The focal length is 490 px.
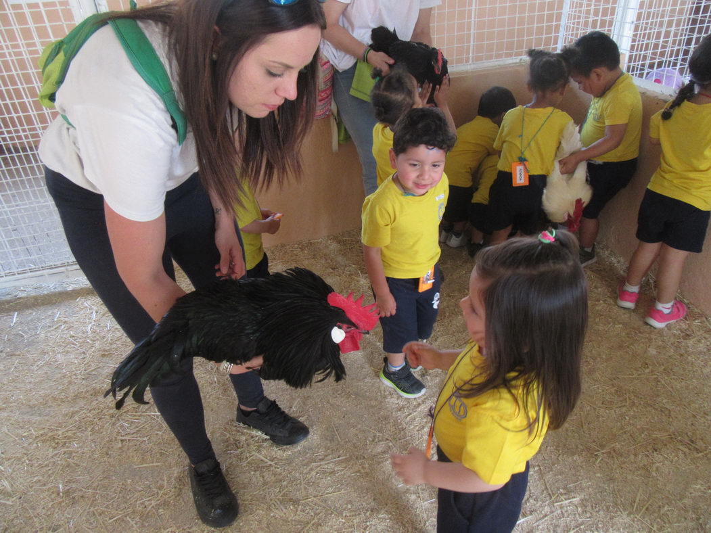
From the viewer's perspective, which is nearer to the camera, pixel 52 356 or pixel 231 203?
pixel 231 203

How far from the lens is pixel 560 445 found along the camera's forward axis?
1.85 m

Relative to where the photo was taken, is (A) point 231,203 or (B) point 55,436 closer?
(A) point 231,203

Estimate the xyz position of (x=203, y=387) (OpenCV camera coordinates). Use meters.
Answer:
(-0.68, 0.54, 2.17)

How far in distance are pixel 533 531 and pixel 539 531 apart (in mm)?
21

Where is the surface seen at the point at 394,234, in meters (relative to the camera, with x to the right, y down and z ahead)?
(0.14, -0.12, 1.78)

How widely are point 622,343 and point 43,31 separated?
14.2 ft

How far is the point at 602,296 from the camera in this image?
2666 mm

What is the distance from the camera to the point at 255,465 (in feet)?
5.97

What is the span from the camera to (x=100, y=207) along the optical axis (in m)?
1.14

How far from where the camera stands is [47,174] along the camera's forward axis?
1122 mm

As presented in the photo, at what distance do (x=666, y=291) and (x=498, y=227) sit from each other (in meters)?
0.89

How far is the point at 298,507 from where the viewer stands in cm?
167

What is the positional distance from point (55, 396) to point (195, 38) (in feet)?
6.32

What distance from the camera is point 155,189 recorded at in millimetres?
958

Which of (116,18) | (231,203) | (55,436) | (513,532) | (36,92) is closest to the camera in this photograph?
(116,18)

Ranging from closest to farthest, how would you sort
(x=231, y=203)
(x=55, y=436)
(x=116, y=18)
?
(x=116, y=18), (x=231, y=203), (x=55, y=436)

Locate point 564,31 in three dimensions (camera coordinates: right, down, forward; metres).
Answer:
(1.34, -1.51, 3.13)

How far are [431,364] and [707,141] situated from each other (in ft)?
5.50

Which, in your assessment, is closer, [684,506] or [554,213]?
[684,506]

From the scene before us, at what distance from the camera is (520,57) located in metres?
3.15

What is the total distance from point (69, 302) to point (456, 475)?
257cm

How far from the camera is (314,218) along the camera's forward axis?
3252 millimetres
